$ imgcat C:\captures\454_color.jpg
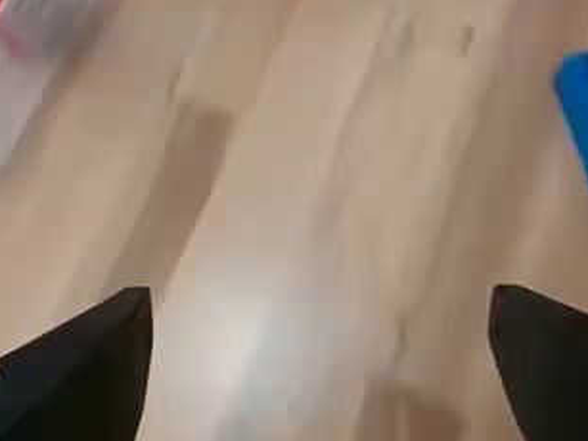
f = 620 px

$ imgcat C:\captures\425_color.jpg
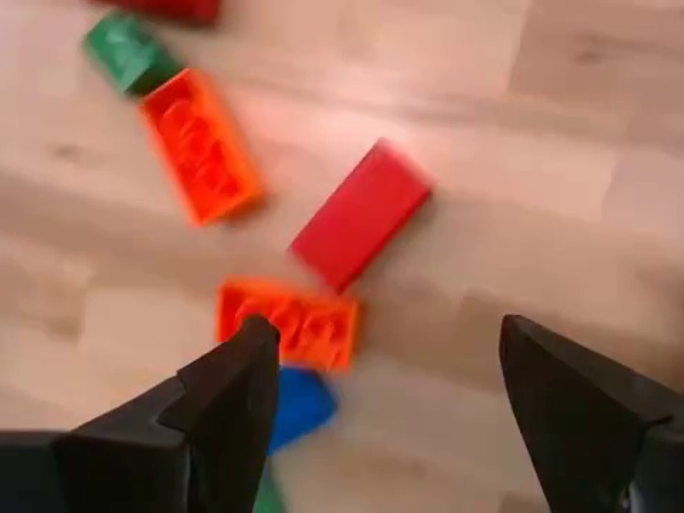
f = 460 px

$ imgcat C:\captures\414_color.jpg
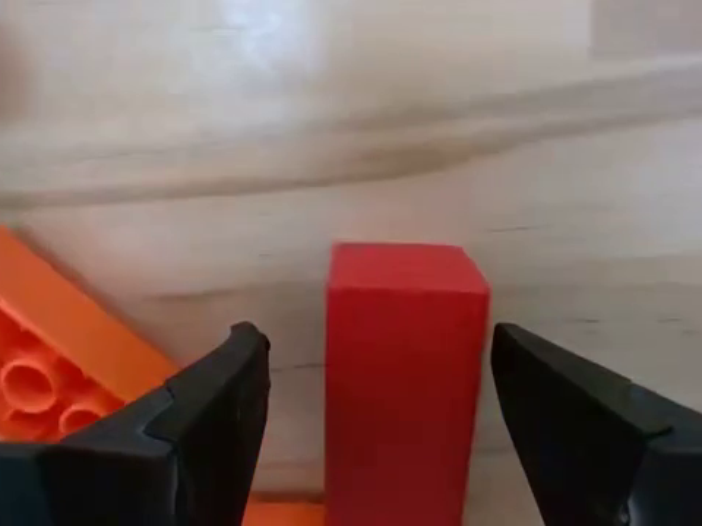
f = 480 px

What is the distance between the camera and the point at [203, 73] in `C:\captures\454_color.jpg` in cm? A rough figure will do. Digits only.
29

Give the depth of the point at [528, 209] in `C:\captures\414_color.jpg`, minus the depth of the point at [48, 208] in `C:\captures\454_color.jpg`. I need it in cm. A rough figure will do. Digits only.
-17

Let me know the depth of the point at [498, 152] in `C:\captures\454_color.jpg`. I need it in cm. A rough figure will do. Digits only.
27

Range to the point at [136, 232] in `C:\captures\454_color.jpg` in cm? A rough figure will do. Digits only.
27

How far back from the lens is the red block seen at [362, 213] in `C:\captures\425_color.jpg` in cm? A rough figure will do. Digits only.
19

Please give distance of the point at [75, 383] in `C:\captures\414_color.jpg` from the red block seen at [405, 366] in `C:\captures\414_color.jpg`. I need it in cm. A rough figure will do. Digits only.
7

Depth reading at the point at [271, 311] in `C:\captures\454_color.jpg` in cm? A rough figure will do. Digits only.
26

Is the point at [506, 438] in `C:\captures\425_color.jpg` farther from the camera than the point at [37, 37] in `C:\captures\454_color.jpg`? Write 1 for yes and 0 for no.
0

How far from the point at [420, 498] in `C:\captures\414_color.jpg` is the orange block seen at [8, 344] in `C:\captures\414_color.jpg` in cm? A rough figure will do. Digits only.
9

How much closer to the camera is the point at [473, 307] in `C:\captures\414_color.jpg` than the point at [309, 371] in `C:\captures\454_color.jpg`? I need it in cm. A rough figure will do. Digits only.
17

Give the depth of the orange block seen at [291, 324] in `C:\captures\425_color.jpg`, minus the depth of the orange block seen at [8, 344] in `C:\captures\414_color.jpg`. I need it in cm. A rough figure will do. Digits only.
11

